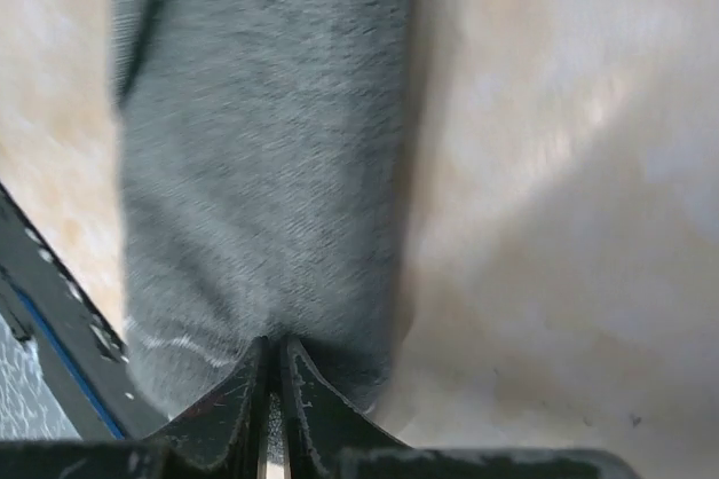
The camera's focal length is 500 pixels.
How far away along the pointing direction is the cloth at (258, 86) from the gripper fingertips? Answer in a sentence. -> The fingertips would come level with the cloth at (258, 86) after a forward move of 3.9cm.
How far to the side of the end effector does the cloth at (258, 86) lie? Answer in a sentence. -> Taken left-right from the claw, the cloth at (258, 86) is located 0.4cm left.
